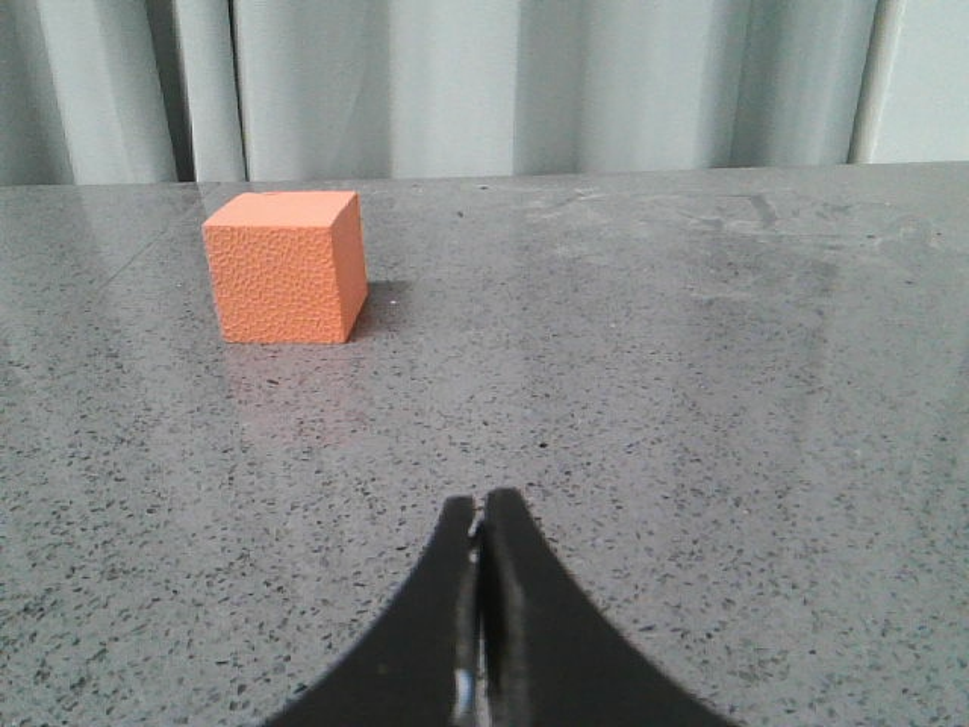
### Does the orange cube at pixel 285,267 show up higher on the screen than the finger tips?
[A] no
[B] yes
[B] yes

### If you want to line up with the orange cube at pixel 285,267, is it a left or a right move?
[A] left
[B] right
[A] left

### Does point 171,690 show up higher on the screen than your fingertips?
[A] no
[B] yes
[A] no

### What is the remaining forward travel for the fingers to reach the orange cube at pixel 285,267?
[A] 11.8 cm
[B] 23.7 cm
[B] 23.7 cm

